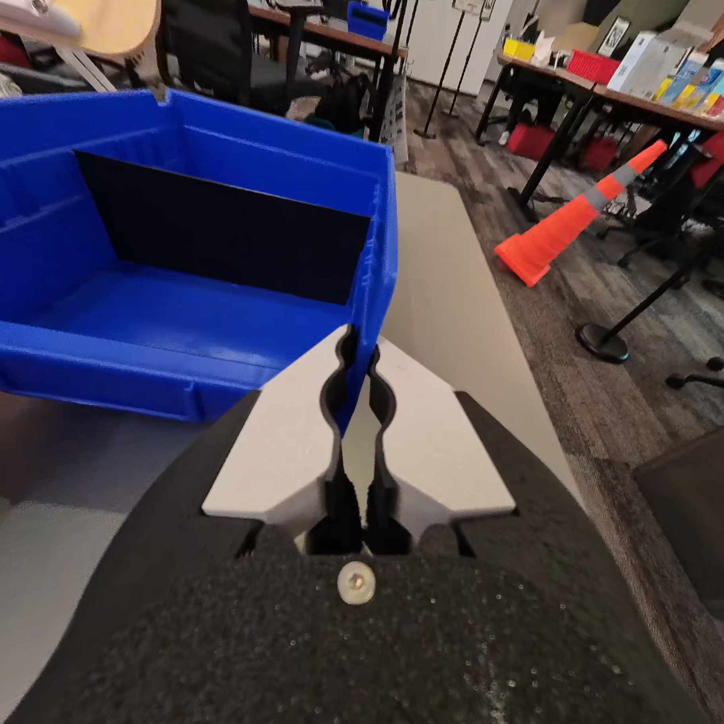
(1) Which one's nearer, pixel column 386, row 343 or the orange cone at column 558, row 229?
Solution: Pixel column 386, row 343
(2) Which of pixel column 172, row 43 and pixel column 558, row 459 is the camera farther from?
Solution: Pixel column 172, row 43
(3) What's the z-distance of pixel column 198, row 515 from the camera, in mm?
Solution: Roughly 63 millimetres
